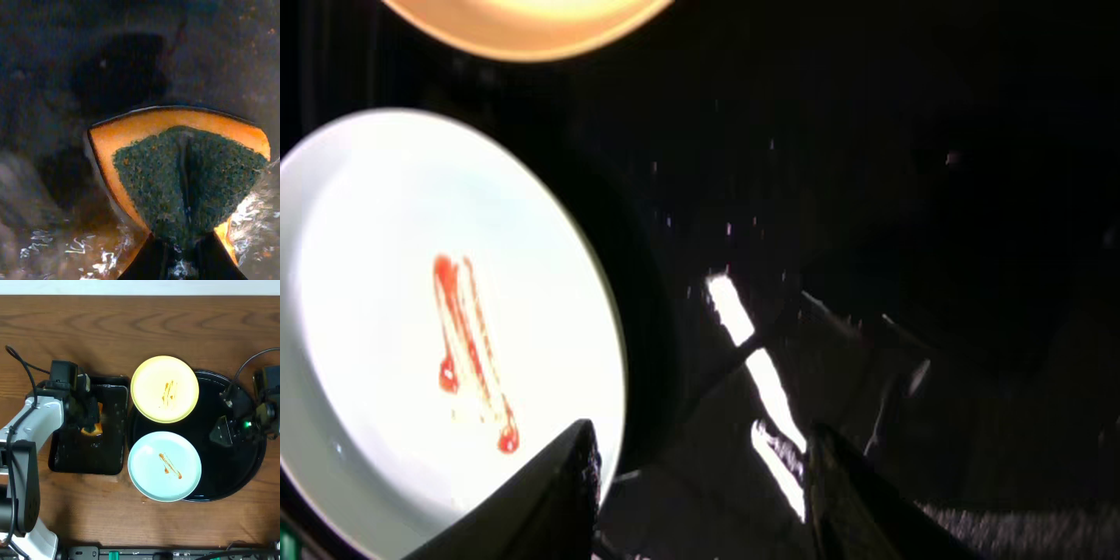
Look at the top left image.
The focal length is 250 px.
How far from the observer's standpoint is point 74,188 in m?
0.092

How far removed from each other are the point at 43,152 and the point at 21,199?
0.059 ft

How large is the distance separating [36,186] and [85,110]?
31 mm

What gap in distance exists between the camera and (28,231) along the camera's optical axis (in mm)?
95

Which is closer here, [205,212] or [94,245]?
[205,212]

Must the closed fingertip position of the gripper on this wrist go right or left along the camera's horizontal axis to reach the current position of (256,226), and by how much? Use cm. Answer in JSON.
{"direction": "right", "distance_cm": 3.5}

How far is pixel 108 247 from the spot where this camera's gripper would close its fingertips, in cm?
2.7

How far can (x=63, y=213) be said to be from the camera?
9.4 centimetres

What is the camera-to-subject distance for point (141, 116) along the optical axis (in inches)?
3.27

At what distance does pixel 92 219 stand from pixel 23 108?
0.044 metres

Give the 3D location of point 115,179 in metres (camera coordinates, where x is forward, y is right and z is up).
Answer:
(0.080, -0.007, -0.012)

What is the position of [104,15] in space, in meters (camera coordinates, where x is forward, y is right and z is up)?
(0.082, -0.011, 0.039)

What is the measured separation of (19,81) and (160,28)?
47mm

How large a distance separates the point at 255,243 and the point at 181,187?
0.056 meters

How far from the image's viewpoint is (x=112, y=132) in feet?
0.268

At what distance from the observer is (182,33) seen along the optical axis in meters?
0.084

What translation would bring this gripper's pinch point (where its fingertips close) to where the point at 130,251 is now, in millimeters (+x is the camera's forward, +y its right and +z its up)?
(3, -19, -8)

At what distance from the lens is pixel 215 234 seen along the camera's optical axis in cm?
7.4

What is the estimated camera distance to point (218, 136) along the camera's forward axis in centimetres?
7.6

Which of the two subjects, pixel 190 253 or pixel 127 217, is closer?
pixel 190 253

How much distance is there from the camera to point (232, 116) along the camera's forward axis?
8.9 centimetres

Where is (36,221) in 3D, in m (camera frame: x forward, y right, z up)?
(0.094, -0.035, -0.028)

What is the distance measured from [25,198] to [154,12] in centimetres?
7.5
